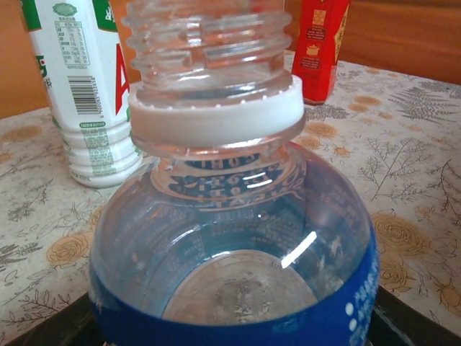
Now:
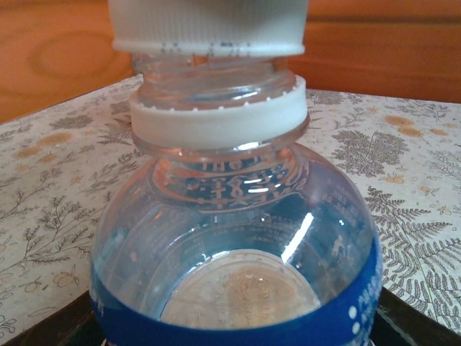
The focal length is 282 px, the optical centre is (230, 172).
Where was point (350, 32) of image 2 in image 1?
out of view
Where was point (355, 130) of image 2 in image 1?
out of view
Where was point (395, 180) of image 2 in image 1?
out of view
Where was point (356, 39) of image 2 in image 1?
out of view
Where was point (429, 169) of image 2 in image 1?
out of view
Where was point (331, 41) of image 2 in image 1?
out of view
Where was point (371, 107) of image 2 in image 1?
out of view
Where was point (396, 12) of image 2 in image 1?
out of view
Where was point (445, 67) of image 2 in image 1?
out of view
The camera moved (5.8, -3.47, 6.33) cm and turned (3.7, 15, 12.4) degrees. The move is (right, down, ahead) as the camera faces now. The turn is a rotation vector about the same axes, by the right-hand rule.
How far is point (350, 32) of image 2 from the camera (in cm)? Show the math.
In image 1: out of view, so can't triangulate
Depth by eye: about 52.5 cm
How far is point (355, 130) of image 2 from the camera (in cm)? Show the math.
In image 1: out of view, so can't triangulate
Depth by eye: about 38.7 cm
